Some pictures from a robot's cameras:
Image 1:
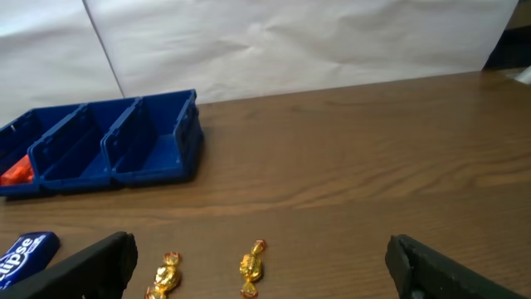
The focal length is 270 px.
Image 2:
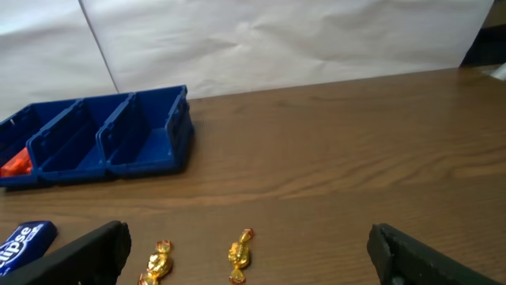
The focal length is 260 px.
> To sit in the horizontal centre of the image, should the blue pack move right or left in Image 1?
Right.
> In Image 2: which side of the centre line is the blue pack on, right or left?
Left.
